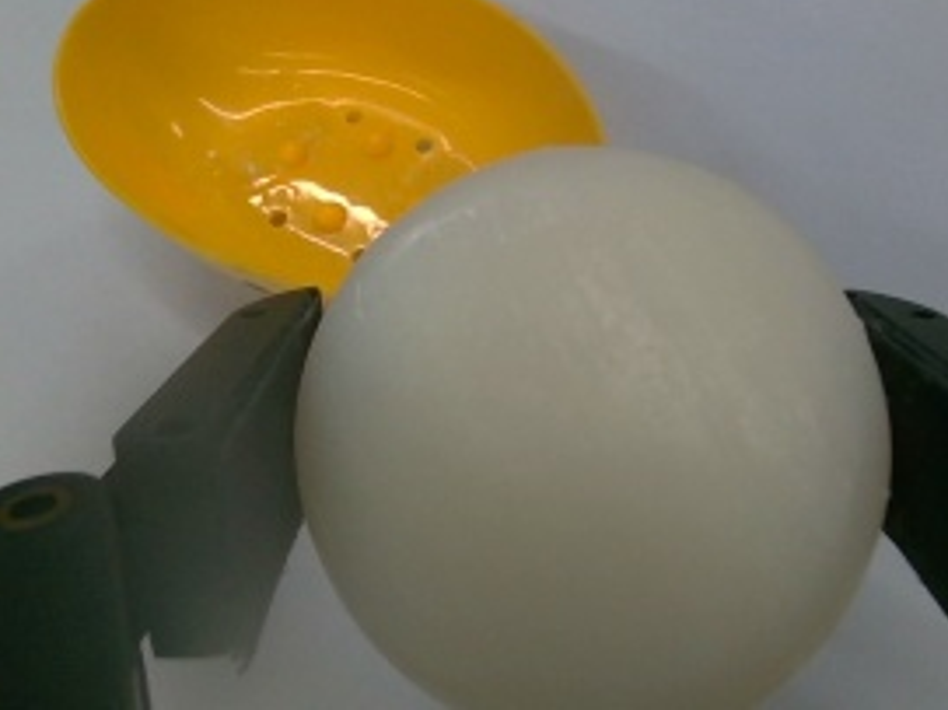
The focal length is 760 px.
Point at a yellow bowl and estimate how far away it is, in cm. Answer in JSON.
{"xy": [295, 82], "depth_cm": 18.8}
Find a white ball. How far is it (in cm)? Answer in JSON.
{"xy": [592, 435], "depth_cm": 6.8}
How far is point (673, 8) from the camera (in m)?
0.214
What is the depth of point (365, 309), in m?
0.076
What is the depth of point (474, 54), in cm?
17.2
